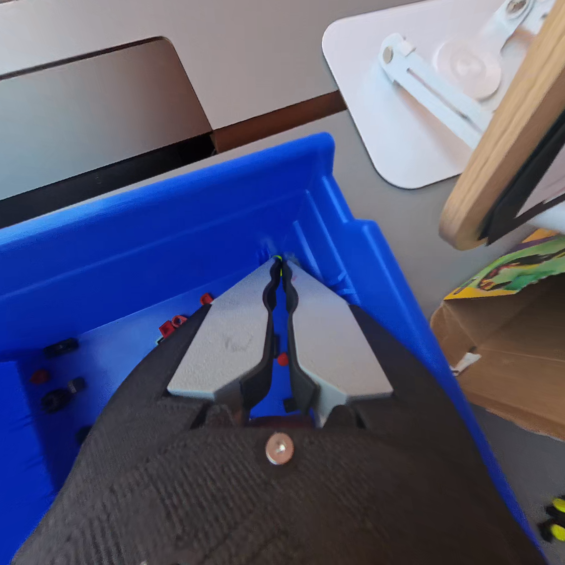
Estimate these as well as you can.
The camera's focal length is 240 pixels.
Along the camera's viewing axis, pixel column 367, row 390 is 6 cm out.
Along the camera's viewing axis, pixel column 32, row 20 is 19 cm out.
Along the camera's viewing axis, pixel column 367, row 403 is 6 cm out.
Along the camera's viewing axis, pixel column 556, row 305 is 17 cm out.
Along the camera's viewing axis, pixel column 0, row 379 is 13 cm out.
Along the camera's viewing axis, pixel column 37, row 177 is 17 cm out.
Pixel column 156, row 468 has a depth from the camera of 5 cm.
